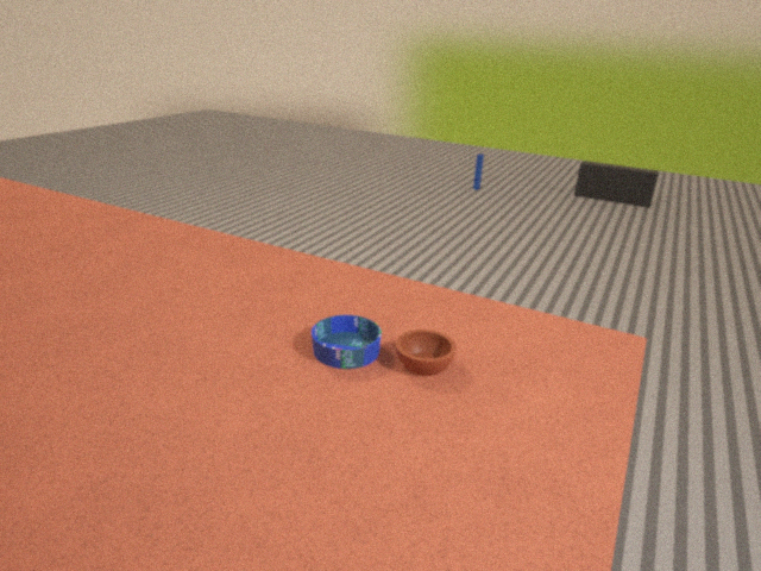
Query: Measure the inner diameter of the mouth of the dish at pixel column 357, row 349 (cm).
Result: About 6.1 centimetres.
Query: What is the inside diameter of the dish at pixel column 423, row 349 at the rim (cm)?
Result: About 4.6 centimetres.
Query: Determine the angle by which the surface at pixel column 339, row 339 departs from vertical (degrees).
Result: About 90°.
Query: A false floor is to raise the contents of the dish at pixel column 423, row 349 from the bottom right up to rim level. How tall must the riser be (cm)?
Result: About 1.8 centimetres.
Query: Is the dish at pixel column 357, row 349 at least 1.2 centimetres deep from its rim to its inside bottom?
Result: Yes.
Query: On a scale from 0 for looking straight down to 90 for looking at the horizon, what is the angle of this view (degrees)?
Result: About 65°.
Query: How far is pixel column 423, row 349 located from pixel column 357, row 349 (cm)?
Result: About 7.0 centimetres.
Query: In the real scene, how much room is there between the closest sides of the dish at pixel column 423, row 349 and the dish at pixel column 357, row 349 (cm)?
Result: About 1.5 centimetres.
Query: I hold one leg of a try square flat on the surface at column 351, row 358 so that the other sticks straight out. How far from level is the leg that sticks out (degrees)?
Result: About 4°.
